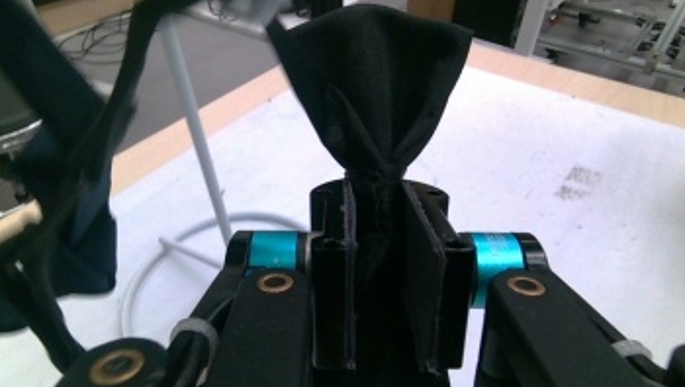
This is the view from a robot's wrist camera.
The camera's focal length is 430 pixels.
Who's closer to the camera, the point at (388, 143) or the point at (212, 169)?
the point at (388, 143)

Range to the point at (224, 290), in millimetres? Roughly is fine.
75 millimetres

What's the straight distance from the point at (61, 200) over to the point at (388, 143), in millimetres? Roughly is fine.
79 millimetres

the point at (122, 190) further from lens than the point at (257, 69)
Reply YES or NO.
NO

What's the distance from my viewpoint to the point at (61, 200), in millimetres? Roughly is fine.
100 millimetres

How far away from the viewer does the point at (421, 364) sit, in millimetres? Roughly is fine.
82 millimetres

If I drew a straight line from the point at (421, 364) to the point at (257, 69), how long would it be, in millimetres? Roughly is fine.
1939 millimetres

